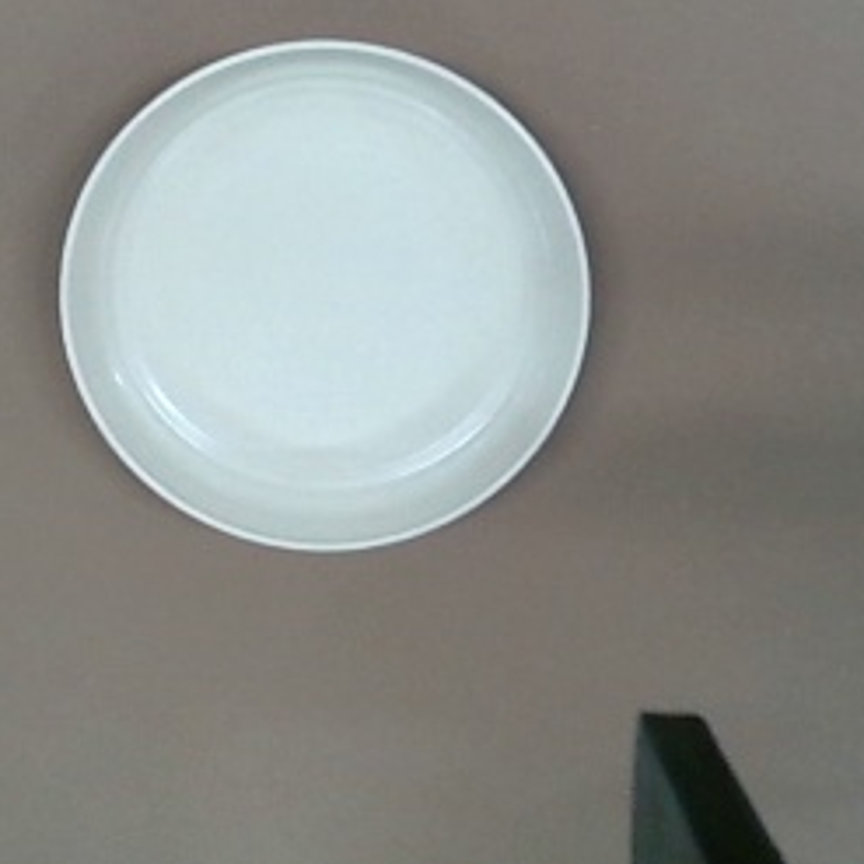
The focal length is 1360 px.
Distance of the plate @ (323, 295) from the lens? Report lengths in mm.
about 527 millimeters
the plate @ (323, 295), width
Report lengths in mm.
about 198 millimeters
